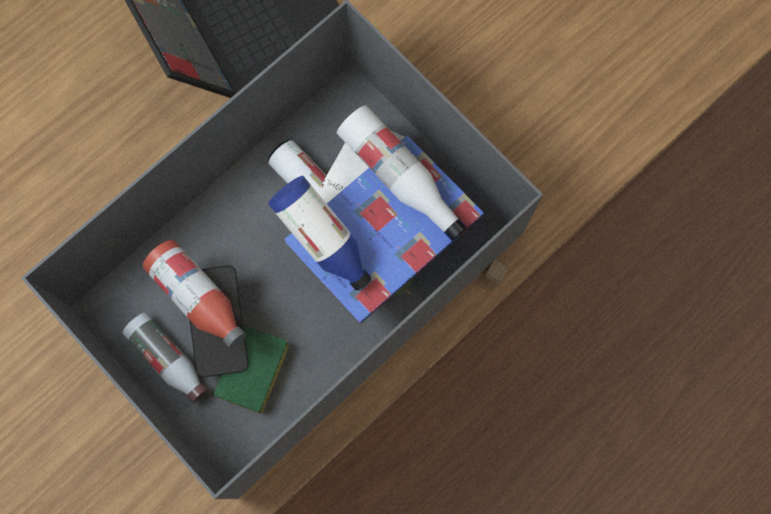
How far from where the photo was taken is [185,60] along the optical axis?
5.295ft

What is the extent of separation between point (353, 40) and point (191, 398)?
597 mm

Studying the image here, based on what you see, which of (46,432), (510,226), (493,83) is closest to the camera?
(510,226)

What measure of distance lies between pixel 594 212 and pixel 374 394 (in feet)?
1.484

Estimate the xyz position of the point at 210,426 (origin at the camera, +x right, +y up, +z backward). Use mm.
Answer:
(-266, -257, -1617)

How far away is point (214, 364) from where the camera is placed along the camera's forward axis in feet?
5.193

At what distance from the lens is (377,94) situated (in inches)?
68.31

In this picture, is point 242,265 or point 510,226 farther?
point 242,265

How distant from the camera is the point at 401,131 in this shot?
1721mm

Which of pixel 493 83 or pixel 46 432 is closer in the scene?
pixel 46 432

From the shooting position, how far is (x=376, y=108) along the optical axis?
68.11 inches

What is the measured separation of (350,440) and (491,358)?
69.1 centimetres

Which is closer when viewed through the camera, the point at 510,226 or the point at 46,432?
the point at 510,226

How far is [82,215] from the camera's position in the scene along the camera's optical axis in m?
1.693

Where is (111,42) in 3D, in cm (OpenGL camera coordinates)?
(-45.2, 35.4, -175.9)

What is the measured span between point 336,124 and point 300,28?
17.4cm

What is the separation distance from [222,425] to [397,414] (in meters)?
0.666

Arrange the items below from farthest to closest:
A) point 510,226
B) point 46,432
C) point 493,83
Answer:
point 493,83 > point 46,432 > point 510,226

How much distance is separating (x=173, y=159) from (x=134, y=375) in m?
0.353

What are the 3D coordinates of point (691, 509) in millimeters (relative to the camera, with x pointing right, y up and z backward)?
(625, -515, -2179)

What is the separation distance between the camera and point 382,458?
2.202m

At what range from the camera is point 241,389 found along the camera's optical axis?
1.590m

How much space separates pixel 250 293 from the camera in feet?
5.454
